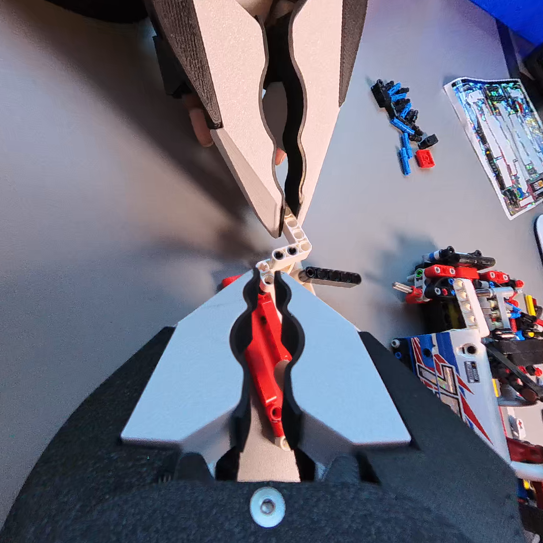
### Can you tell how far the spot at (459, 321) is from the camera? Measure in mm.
204 millimetres.

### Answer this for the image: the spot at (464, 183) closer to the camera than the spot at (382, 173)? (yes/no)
no

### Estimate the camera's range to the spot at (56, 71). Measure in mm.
The depth is 166 millimetres.

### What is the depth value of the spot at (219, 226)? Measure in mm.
Somewhere near 177 millimetres.

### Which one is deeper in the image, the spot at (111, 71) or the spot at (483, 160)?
The spot at (483, 160) is more distant.

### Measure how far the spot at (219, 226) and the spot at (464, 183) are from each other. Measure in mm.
About 265 millimetres.

